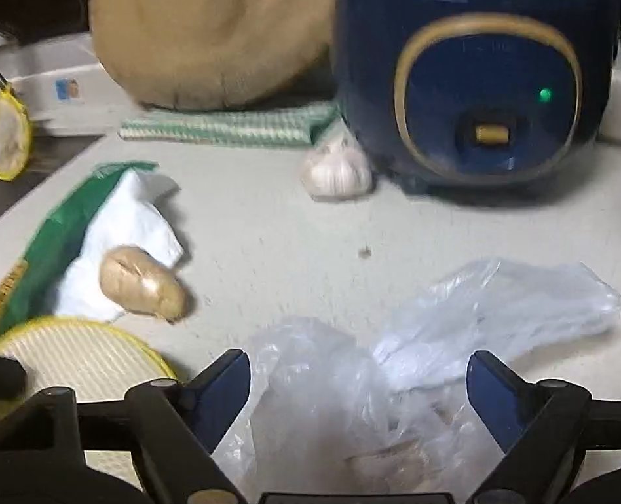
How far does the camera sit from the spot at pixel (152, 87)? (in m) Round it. ~0.53 m
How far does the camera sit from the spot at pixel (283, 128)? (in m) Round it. ~0.45 m
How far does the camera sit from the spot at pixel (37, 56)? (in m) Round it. ~0.66 m
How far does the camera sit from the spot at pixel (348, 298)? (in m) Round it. ~0.28 m
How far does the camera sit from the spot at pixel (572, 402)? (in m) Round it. ~0.08 m
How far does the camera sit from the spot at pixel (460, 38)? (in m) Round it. ~0.25 m
